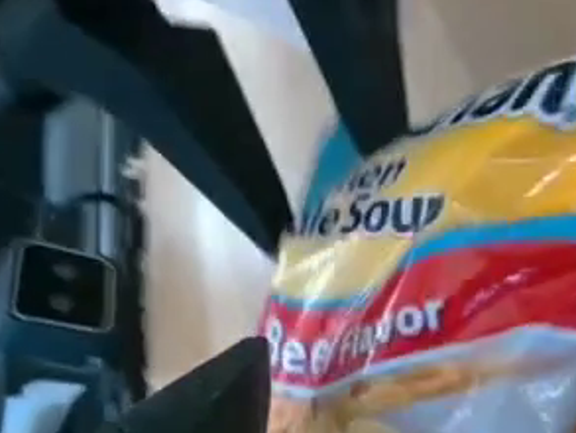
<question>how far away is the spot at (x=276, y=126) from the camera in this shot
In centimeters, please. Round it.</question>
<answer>approx. 27 centimeters</answer>
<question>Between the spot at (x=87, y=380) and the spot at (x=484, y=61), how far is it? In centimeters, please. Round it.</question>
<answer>approx. 23 centimeters</answer>
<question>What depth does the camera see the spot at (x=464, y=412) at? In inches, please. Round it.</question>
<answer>approx. 3 inches</answer>
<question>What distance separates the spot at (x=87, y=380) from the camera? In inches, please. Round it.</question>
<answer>approx. 12 inches</answer>
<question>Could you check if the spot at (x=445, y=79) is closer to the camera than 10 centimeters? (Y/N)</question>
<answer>N</answer>
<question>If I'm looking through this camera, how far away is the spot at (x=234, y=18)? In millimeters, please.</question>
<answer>approx. 339 millimeters</answer>
